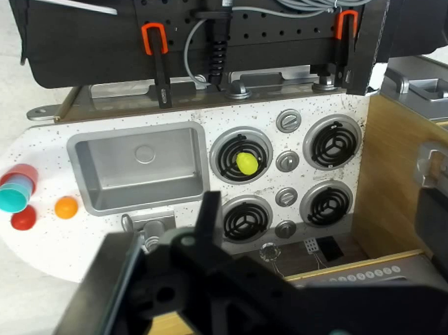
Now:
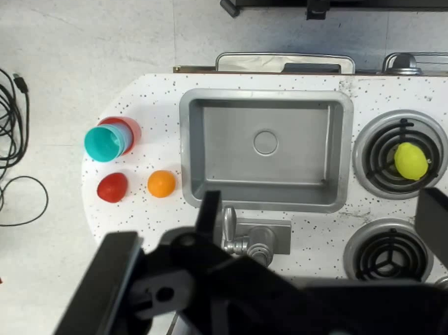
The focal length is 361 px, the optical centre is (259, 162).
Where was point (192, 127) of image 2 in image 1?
[81, 160]
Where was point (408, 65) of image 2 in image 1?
[239, 90]
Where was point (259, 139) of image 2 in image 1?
[139, 152]
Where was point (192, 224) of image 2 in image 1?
[99, 227]
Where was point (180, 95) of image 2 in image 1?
[66, 140]
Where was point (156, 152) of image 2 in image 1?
[55, 184]
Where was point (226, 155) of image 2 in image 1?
[114, 168]
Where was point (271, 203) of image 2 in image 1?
[157, 201]
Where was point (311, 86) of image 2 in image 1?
[170, 120]
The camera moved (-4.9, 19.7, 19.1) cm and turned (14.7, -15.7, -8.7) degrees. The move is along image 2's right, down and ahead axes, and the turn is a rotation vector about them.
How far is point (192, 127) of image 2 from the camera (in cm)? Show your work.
Match in image 1: (81, 160)
Lens distortion: small
Without the rotation = (81, 160) rotated by (-14.7, 15.7, 8.7) degrees = (185, 232)
Disparity in y = 232 - 127 = 105 px
Pixels from centre = 232 - 162 = 70 px
Depth = (focal length * move down - pixels from centre * move ahead) / disparity = (361 * 19.7 - 70 * 19.1) / 105 = (7111.7 - 1337) / 105 = 5774.7 / 105 = 55.0 cm
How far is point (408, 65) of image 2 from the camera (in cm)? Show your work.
Match in image 1: (239, 90)
Lens distortion: small
Without the rotation = (239, 90) rotated by (-14.7, 15.7, 8.7) degrees = (343, 189)
Disparity in y = 189 - 65 = 124 px
Pixels from centre = 189 - 162 = 27 px
Depth = (focal length * move down - pixels from centre * move ahead) / disparity = (361 * 19.7 - 27 * 19.1) / 124 = (7111.7 - 515.7) / 124 = 6596 / 124 = 53.2 cm
